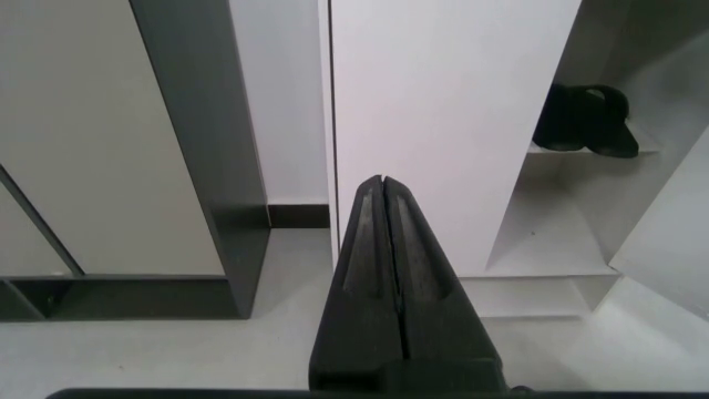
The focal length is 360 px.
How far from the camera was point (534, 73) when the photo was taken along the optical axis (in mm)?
399

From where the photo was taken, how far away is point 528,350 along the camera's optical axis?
2.253ft

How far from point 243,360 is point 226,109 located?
44.9cm

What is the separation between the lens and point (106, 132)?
1.452 ft

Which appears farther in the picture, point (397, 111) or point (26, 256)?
point (26, 256)

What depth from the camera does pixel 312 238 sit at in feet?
2.937

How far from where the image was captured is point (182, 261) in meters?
0.600

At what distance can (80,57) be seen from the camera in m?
0.383

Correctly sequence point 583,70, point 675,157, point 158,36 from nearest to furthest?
point 158,36
point 675,157
point 583,70

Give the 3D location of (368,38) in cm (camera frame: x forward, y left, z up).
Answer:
(36.7, -1.6, 16.8)

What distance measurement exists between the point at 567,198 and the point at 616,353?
0.303 meters

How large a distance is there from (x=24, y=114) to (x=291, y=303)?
20.68 inches

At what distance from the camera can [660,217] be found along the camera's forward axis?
54.1 cm

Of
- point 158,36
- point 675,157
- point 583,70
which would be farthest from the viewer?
point 583,70

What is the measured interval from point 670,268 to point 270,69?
736mm

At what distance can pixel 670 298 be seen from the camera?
58.0 centimetres

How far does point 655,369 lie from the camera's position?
660mm

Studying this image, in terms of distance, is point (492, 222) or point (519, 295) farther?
point (519, 295)

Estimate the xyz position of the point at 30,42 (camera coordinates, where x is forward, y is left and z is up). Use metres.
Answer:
(0.377, 0.328, 0.167)

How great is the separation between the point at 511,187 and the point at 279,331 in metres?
0.498

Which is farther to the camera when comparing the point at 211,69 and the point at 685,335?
the point at 685,335

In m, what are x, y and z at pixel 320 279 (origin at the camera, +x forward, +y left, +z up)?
(0.803, 0.069, -0.161)

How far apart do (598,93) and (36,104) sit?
2.626 feet
